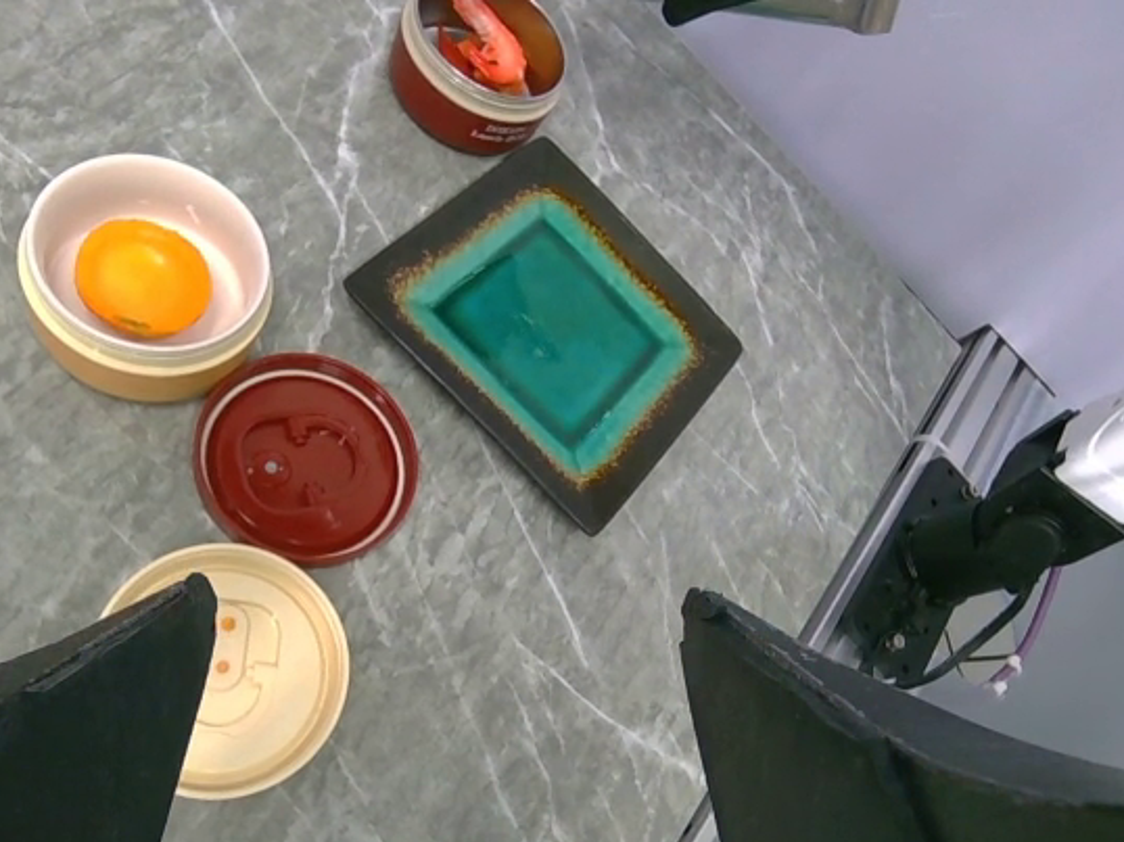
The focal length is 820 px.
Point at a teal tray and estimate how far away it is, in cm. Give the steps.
Location: (525, 293)
Edges: (442, 208), (671, 440)
Span in pixels = sqrt((671 - 442)^2 + (440 - 208)^2) = 326 px
Actual span: about 20.6 cm
Depth = focal length * actual span / span in pixels = 820 * 20.6 / 326 = 51.8 cm
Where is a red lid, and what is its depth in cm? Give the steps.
Location: (306, 464)
Edges: (198, 418), (413, 495)
Span in pixels = sqrt((413 - 198)^2 + (495 - 418)^2) = 228 px
Actual span: about 11.9 cm
Depth = focal length * actual span / span in pixels = 820 * 11.9 / 228 = 42.8 cm
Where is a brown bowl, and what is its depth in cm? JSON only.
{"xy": [477, 120], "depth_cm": 53.0}
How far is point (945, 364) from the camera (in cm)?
71.3
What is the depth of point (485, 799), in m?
0.424
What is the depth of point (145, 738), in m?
0.120
